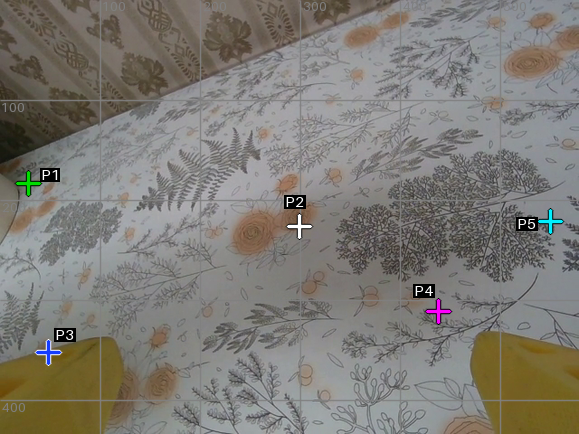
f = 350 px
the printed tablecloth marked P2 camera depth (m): 0.302
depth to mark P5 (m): 0.231
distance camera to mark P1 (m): 0.523
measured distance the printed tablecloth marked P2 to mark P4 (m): 0.127
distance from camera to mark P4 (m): 0.228
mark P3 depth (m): 0.082
